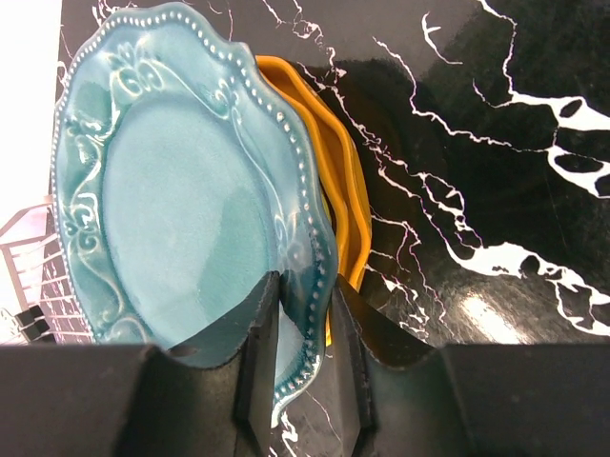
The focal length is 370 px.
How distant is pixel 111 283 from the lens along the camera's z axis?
0.757 ft

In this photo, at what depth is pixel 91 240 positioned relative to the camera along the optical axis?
0.23 metres

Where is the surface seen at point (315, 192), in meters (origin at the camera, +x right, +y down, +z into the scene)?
(0.002, -0.013, 0.125)

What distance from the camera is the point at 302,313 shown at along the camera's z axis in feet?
0.44

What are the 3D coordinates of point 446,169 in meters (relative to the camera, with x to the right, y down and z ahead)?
(0.062, -0.028, 0.166)

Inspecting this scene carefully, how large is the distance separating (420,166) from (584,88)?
0.07 metres

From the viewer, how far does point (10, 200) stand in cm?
52.5

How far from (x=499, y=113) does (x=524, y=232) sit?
49mm

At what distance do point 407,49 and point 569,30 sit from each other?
0.06 metres

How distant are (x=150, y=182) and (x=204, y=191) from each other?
41 millimetres

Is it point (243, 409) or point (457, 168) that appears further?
point (457, 168)

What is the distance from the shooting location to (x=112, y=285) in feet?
0.76

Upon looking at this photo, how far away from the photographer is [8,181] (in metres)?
0.50

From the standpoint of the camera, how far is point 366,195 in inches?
7.36

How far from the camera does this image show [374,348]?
7.4cm

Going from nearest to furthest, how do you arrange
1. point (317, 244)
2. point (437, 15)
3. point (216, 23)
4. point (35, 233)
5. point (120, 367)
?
point (120, 367) → point (317, 244) → point (437, 15) → point (216, 23) → point (35, 233)

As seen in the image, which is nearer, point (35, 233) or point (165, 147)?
point (165, 147)

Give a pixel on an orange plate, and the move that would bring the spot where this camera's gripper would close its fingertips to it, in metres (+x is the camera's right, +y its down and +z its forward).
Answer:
[348, 190], offset (0.020, -0.039, 0.022)
